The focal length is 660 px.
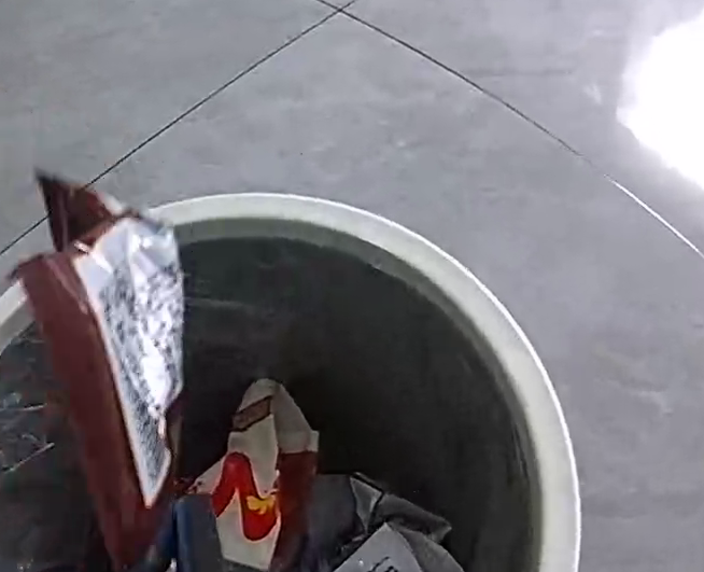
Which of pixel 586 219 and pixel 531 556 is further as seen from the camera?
pixel 586 219

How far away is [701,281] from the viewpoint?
511 mm

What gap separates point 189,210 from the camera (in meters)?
0.254

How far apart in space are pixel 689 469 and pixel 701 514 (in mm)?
34

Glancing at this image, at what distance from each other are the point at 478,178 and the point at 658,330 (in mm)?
205

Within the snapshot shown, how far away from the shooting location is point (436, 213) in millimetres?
569

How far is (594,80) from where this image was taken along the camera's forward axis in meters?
0.638

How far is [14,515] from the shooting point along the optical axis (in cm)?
24.3

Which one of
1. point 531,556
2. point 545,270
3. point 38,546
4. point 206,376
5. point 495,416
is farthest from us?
point 545,270

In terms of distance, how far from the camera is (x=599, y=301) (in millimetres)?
511

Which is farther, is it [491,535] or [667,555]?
[667,555]

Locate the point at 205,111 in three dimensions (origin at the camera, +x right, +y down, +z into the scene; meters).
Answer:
(-0.148, -0.185, 0.671)

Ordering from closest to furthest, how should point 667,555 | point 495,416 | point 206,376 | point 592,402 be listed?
point 495,416 < point 206,376 < point 667,555 < point 592,402

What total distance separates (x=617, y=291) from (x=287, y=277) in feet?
1.142

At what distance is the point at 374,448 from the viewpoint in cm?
33.0

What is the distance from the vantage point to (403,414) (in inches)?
11.69

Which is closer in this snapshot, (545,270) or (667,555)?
(667,555)

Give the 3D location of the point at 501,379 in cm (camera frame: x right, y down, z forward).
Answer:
(5.0, 2.9, 21.2)

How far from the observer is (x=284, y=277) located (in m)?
0.269

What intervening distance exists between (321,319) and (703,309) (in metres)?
0.380

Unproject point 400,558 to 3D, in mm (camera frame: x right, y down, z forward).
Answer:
(26, 115, 269)

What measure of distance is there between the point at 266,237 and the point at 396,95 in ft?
1.445

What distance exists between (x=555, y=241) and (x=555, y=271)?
2.9 cm
